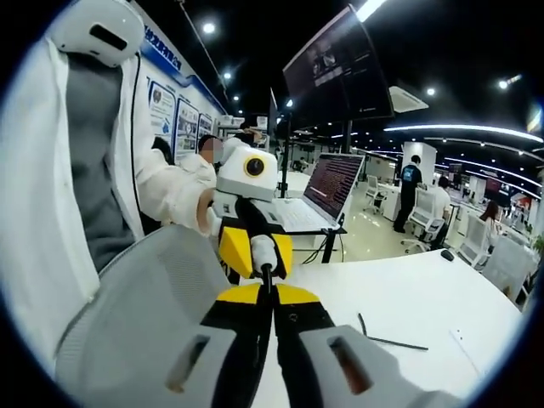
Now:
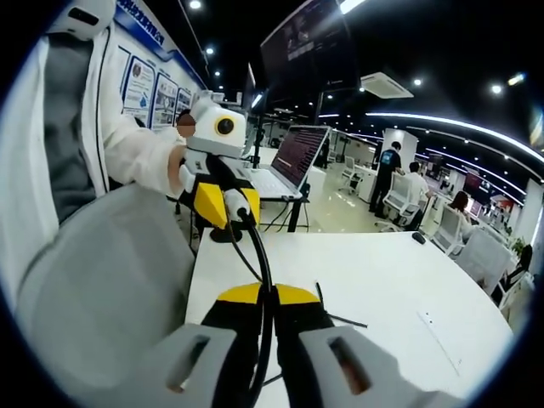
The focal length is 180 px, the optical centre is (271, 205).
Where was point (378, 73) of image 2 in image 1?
[393, 87]
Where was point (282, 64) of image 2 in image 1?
[309, 89]
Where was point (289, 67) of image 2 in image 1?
[316, 93]
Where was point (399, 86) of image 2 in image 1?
[414, 98]
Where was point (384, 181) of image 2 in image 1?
[408, 198]
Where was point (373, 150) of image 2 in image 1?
[393, 165]
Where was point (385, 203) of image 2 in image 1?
[410, 220]
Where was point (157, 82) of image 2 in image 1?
[178, 108]
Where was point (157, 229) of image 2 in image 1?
[200, 269]
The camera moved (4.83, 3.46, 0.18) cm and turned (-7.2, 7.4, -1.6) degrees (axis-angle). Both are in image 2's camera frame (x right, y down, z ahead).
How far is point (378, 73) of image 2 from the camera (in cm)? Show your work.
Match in image 1: (393, 87)
Lens distortion: too large to triangulate
Depth by eye ≈ 184.8 cm
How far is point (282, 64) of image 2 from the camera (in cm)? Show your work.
Match in image 1: (309, 89)
Lens distortion: too large to triangulate
Depth by eye ≈ 57.1 cm
